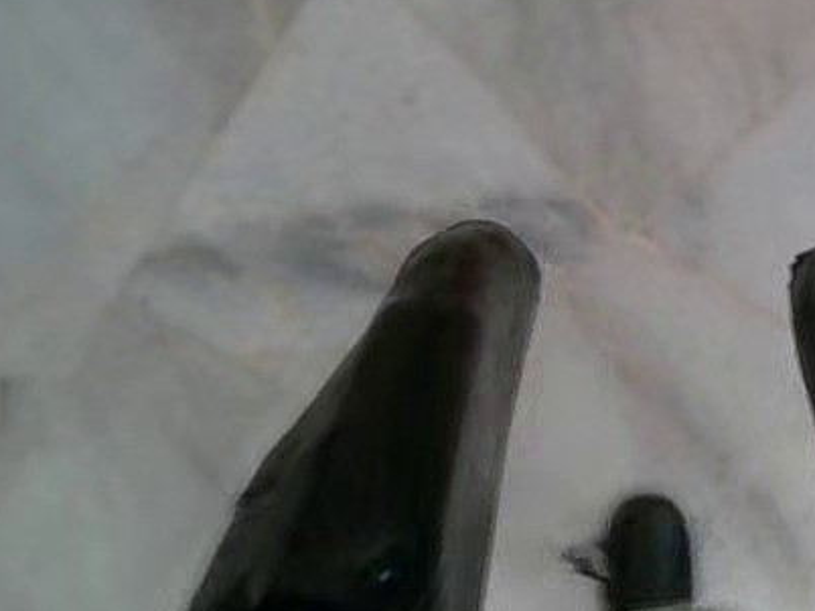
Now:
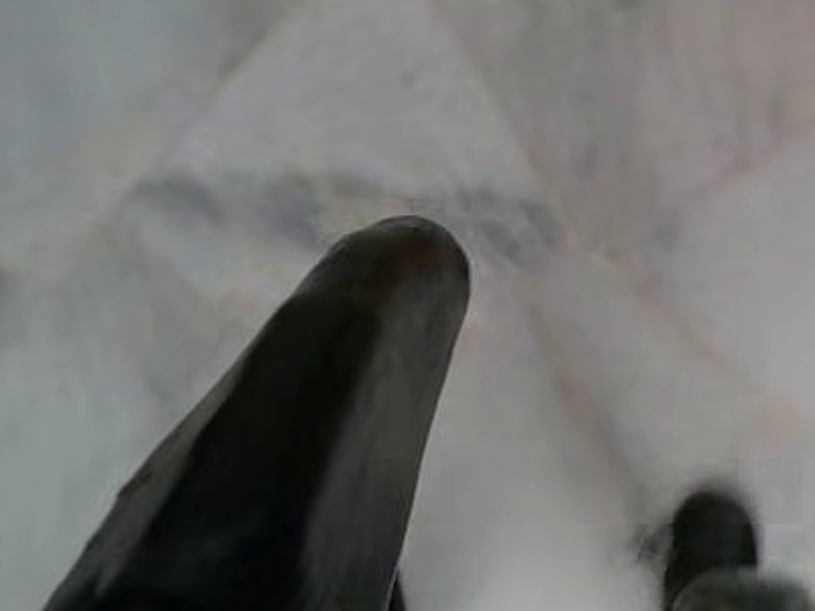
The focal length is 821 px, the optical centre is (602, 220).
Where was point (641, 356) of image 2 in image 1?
[697, 325]
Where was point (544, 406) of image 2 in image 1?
[610, 395]
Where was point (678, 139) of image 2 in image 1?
[689, 108]
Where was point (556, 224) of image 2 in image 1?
[586, 213]
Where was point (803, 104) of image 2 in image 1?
[803, 53]
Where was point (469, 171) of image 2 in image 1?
[488, 177]
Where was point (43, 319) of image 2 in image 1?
[65, 414]
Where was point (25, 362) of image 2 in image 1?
[53, 462]
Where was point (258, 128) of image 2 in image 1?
[261, 175]
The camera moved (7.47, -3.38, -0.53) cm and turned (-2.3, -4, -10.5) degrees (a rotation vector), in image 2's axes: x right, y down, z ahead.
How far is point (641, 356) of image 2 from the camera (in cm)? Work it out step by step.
In image 1: (697, 325)
Lens distortion: small
Without the rotation = (697, 325) rotated by (2.3, 4, 10.5) degrees = (737, 314)
Shift in x = 737 - 641 = 96 px
Pixels from centre = 737 - 602 = 135 px
Depth = (focal length * move right - pixels from centre * move ahead) / shift = (821 * 7.47 - 135 * (-0.53)) / 96 = (6132.87 - (-71.55)) / 96 = 6204.42 / 96 = 64.6 cm
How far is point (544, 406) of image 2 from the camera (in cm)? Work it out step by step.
In image 1: (610, 395)
Lens distortion: small
Without the rotation = (610, 395) rotated by (2.3, 4, 10.5) degrees = (638, 365)
Shift in x = 638 - 544 = 94 px
Pixels from centre = 638 - 602 = 36 px
Depth = (focal length * move right - pixels from centre * move ahead) / shift = (821 * 7.47 - 36 * (-0.53)) / 94 = (6132.87 - (-19.08)) / 94 = 6151.95 / 94 = 65.4 cm
